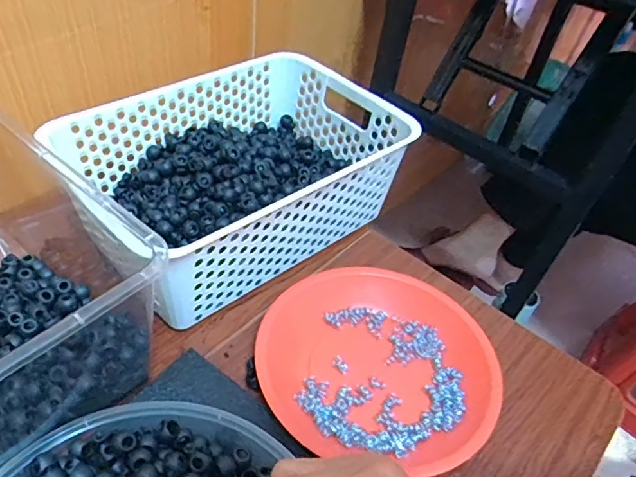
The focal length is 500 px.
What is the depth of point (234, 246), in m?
0.452
